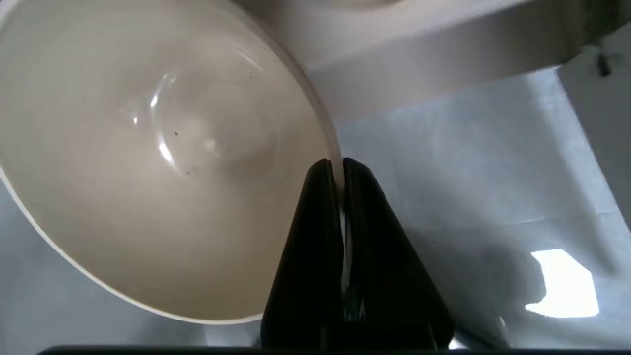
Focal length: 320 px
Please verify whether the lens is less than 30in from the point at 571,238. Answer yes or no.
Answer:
Yes
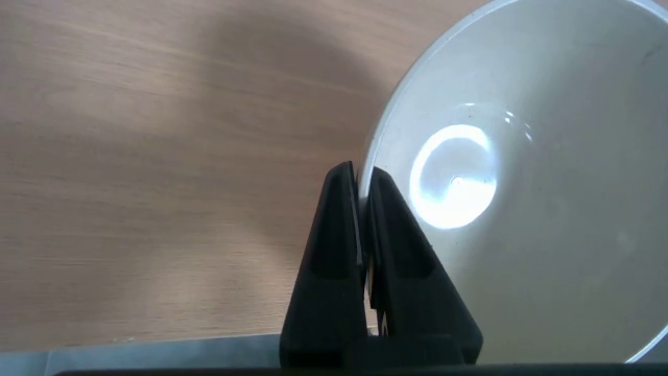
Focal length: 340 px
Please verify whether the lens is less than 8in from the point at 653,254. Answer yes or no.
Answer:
Yes
